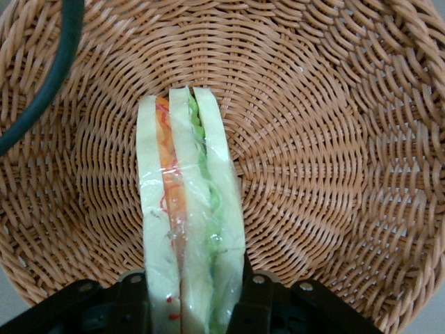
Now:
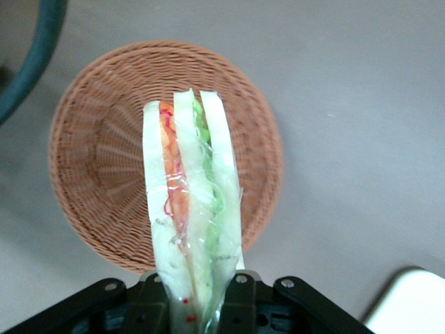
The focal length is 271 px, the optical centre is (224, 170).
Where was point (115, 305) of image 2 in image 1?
on the gripper
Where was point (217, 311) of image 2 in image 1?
moved
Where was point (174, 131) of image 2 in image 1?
moved
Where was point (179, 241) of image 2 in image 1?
moved
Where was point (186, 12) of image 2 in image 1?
out of view
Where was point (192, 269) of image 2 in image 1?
moved
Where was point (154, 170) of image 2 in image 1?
moved
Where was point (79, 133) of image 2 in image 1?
hidden
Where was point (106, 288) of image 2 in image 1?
on the gripper
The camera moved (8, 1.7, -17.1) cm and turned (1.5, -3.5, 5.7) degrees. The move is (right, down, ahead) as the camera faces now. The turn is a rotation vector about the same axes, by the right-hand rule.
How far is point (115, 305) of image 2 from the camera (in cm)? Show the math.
Match in image 1: it moves with the camera, so can't triangulate
Depth ≈ 10.6 cm
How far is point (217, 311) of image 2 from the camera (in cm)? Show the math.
Match in image 1: it moved, so can't triangulate
Depth ≈ 10.7 cm
